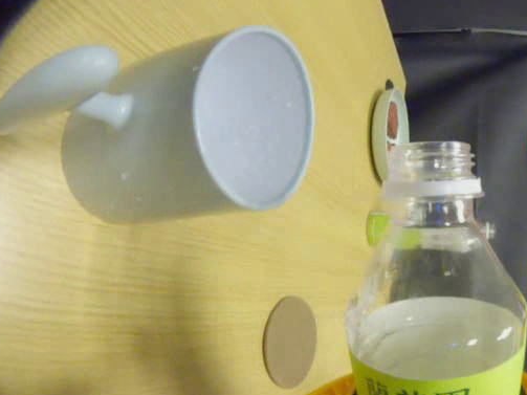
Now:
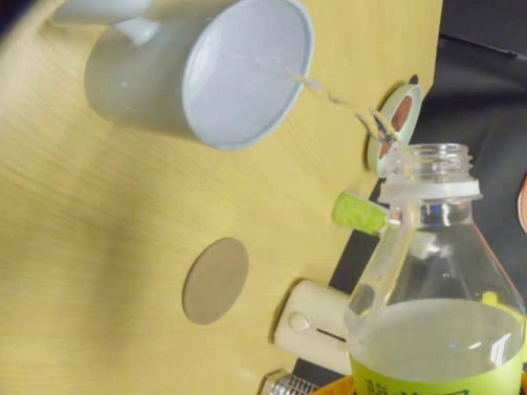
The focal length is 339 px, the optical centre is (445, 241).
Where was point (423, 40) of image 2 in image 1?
[381, 43]
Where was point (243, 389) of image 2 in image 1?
out of view
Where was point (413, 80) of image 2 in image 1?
[388, 84]
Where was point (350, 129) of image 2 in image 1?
[353, 150]
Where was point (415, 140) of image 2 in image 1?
[413, 140]
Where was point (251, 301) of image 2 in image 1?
[334, 345]
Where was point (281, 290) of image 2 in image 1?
hidden
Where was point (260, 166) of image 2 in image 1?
[288, 214]
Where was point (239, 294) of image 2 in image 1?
[321, 343]
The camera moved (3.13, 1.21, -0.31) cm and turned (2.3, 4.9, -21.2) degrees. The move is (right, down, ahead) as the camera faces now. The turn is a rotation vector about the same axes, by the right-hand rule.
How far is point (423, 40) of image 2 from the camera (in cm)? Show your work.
Match in image 1: (381, 43)
Lens distortion: too large to triangulate
Depth by eye ≈ 62.8 cm
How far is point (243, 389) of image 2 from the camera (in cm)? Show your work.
Match in image 1: out of view, so can't triangulate
Depth by eye ≈ 44.7 cm
